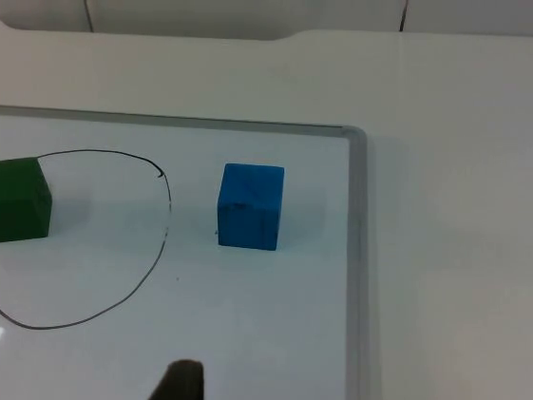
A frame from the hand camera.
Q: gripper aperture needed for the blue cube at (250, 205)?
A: Around 1.9 in, I'd say.
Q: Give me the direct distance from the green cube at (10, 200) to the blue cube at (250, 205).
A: Around 7.4 in, point to point.
